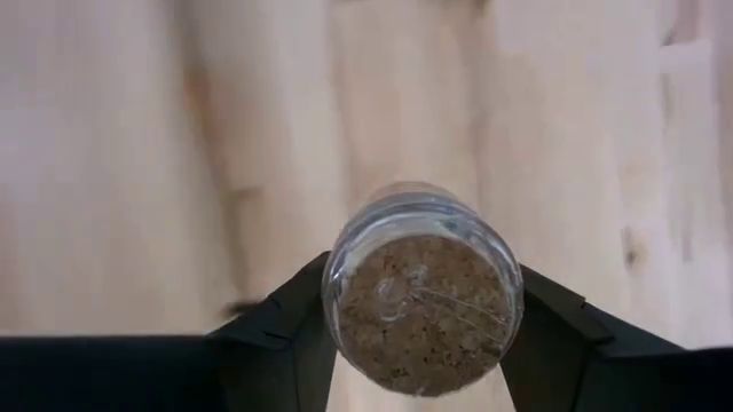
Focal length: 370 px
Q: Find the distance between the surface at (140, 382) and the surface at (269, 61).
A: roughly 314 mm
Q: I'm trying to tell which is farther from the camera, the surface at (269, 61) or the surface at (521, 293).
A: It would be the surface at (269, 61).
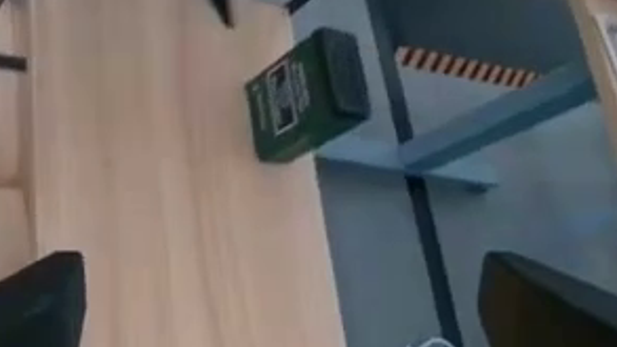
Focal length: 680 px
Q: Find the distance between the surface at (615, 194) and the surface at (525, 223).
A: roughly 582 mm
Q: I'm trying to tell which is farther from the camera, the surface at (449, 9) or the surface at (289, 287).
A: It would be the surface at (449, 9).
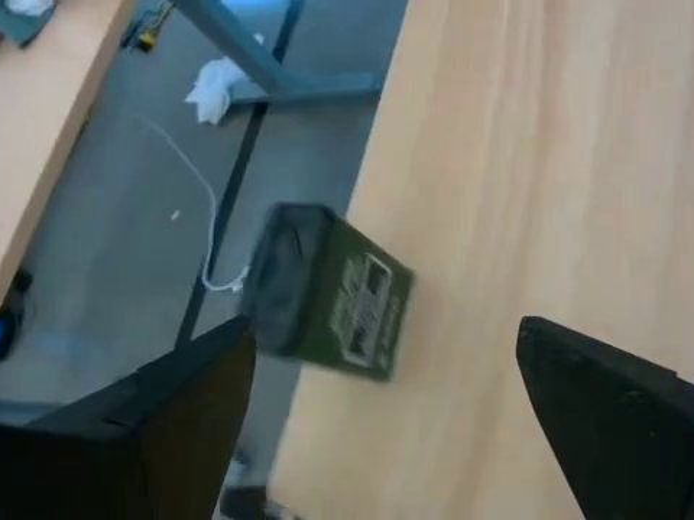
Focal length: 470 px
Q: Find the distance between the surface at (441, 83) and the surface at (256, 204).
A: roughly 1413 mm
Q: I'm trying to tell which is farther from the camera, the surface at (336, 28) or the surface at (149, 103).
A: It would be the surface at (149, 103).
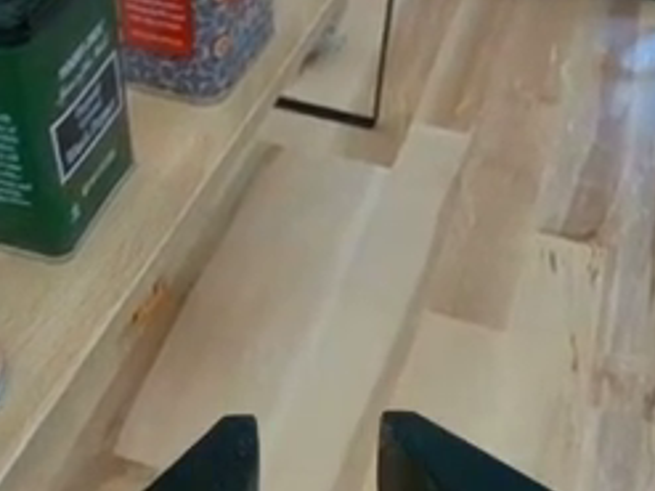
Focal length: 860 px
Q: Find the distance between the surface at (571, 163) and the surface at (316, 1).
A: roughly 238 mm
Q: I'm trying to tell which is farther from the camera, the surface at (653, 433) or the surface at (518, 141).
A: It would be the surface at (518, 141).
